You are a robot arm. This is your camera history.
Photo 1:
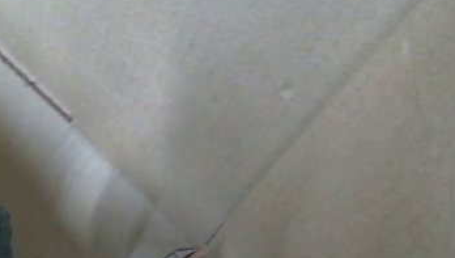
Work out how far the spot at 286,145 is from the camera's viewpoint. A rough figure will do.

179 mm

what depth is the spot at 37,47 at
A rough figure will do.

195 mm

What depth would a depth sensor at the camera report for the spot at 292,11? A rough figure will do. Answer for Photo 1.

181 mm

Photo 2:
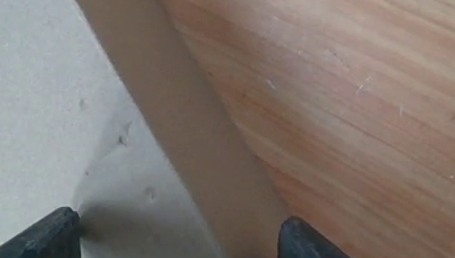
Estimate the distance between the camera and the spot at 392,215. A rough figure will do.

176 mm

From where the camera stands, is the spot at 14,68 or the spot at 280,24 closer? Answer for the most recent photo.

the spot at 14,68

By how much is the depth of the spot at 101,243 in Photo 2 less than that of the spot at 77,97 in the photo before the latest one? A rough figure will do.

50 mm

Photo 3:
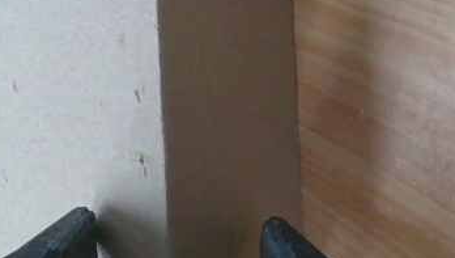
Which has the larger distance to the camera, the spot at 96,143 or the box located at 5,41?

the box located at 5,41

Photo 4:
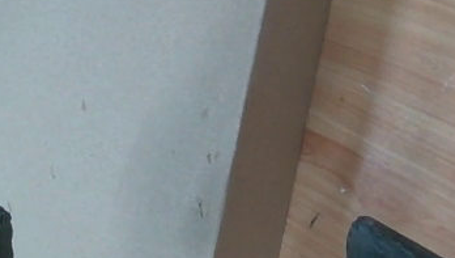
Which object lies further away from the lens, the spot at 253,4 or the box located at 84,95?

the box located at 84,95

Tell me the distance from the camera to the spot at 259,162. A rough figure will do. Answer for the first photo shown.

181 mm

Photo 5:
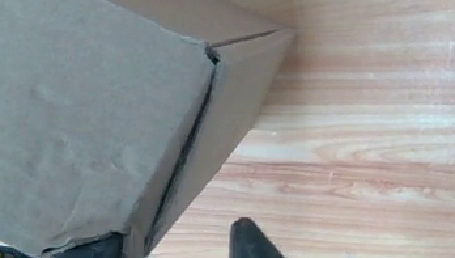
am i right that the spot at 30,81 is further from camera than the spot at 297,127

nope

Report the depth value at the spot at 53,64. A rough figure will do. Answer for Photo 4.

222 mm

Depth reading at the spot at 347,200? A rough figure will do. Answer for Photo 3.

166 mm

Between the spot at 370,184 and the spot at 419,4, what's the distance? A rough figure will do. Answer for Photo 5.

97 mm

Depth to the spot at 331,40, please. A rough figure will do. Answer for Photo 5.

302 mm

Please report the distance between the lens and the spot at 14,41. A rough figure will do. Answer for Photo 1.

196 mm

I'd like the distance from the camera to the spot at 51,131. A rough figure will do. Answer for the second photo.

147 mm

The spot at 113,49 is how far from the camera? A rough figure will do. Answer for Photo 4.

206 mm

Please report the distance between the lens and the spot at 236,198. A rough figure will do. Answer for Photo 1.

184 mm

